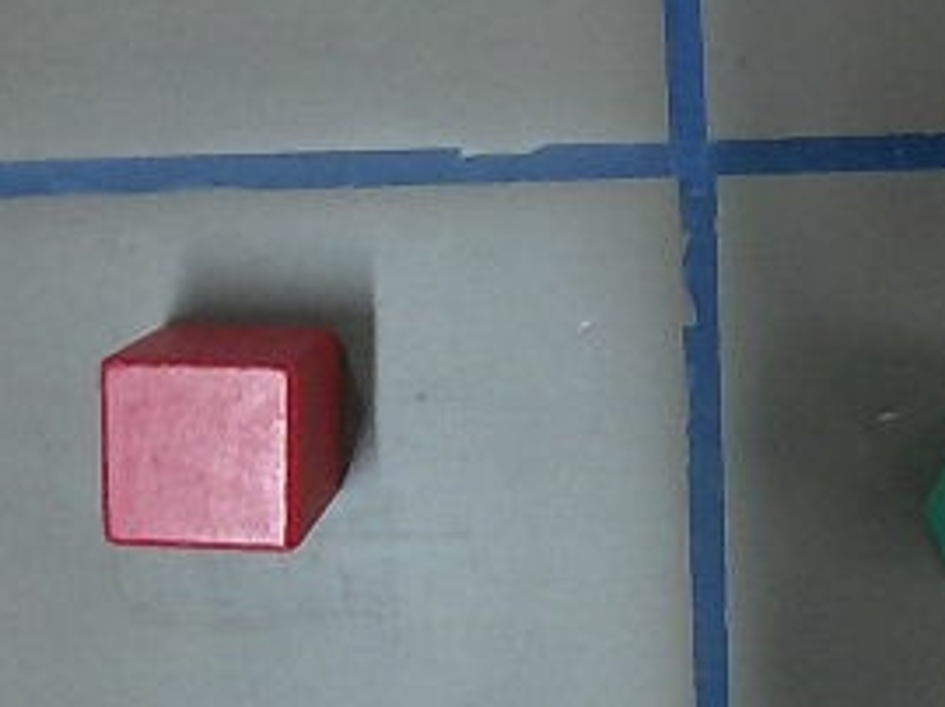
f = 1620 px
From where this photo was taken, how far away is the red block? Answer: 40.1 centimetres
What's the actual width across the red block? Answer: 6.4 centimetres
